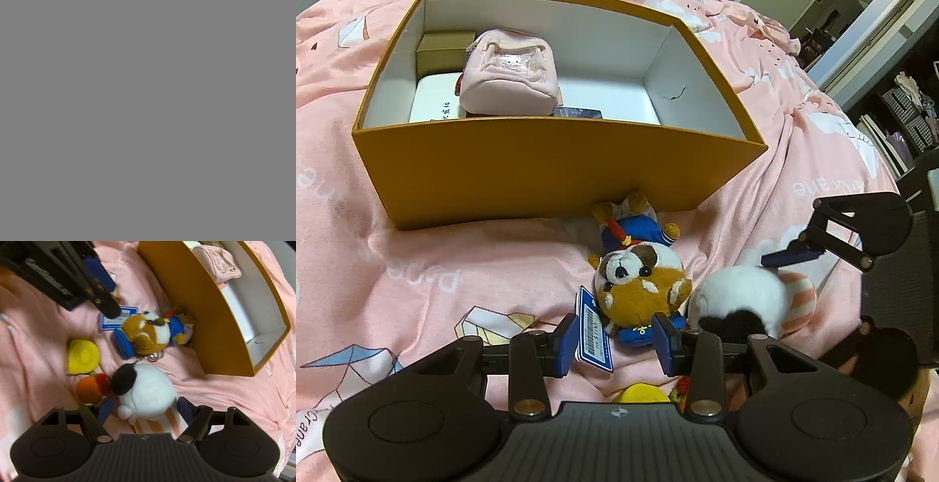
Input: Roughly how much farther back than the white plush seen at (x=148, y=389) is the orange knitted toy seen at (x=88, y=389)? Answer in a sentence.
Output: The orange knitted toy seen at (x=88, y=389) is farther by 6 centimeters.
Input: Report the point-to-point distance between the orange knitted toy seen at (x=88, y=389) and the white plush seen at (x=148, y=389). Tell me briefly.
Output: About 10 centimeters apart.
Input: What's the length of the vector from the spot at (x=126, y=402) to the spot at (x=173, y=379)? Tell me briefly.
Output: Around 11 centimeters.
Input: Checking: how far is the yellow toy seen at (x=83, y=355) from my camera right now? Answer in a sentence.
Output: The camera is 19 centimeters from the yellow toy seen at (x=83, y=355).
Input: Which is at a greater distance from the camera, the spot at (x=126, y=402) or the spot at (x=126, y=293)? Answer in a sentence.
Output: It's the spot at (x=126, y=293).
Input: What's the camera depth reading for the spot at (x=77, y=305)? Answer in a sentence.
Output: The depth is 8 centimeters.
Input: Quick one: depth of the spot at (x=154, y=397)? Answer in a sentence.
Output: That's 12 centimeters.
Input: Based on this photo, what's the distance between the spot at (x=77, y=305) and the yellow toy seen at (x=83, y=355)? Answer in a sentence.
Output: That's roughly 12 centimeters.
